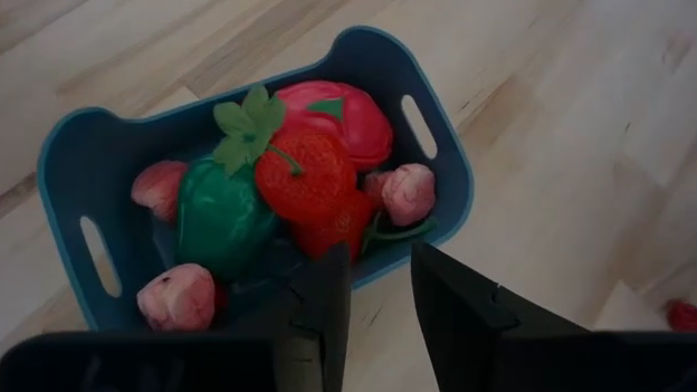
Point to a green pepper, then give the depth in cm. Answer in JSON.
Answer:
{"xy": [220, 218], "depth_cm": 14.9}

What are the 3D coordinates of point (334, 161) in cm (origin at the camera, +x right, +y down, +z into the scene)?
(-0.5, -1.3, 14.0)

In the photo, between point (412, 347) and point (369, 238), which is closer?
point (369, 238)

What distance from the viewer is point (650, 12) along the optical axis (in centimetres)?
28.9

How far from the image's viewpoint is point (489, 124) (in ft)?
0.77

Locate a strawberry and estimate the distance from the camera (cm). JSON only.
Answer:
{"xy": [303, 178], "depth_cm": 14.0}

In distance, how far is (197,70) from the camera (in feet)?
0.67

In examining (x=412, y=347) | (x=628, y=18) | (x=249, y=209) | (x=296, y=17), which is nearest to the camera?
(x=249, y=209)

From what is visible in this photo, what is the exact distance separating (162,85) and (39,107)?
0.06 meters

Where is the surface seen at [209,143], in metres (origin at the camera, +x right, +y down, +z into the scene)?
(-0.073, -0.027, 0.188)

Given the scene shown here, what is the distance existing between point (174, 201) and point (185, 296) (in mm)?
53

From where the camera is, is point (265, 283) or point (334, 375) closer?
point (334, 375)

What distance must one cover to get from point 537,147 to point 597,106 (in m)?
0.06

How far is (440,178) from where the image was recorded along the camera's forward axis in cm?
17.2

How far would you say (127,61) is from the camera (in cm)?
19.8

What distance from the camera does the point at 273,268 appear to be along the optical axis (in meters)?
0.19

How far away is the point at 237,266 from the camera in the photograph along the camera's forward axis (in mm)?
160

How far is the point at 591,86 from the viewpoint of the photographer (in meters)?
0.26

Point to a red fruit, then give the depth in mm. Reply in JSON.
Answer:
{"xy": [351, 117], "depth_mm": 166}

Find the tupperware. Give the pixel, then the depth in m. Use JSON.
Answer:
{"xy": [435, 161], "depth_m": 0.173}
